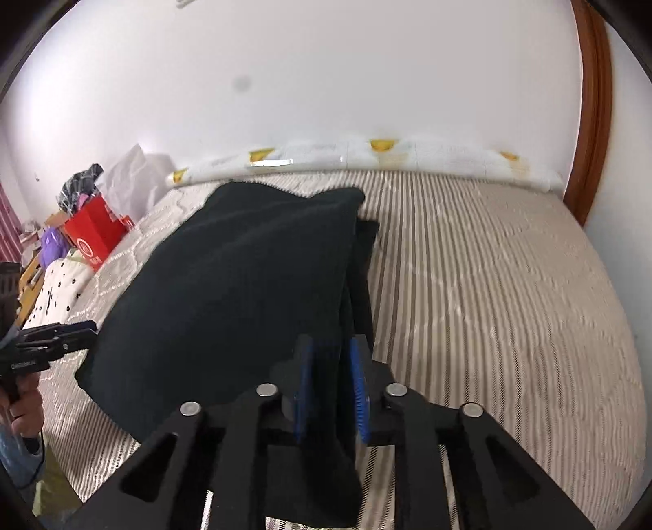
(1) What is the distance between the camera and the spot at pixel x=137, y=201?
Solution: approx. 53.3 cm
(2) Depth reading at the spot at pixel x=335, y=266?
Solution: approx. 18.1 cm
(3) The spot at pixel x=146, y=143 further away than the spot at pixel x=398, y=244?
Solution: yep
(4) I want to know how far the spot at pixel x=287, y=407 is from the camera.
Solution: approx. 7.0 cm
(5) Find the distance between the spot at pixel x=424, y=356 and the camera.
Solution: approx. 18.3 cm
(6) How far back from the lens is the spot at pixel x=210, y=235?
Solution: approx. 23.4 cm
